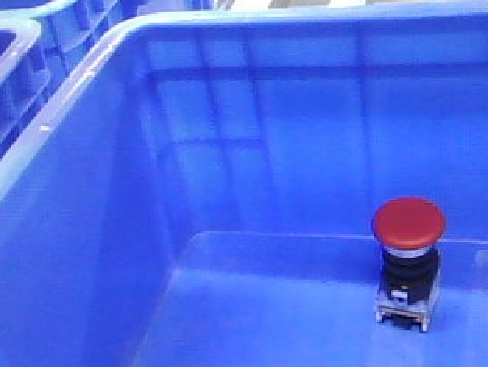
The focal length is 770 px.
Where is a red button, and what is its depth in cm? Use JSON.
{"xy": [409, 224], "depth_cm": 40.8}
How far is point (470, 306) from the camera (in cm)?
45.4
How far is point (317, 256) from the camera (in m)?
0.506
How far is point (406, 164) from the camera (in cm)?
46.5
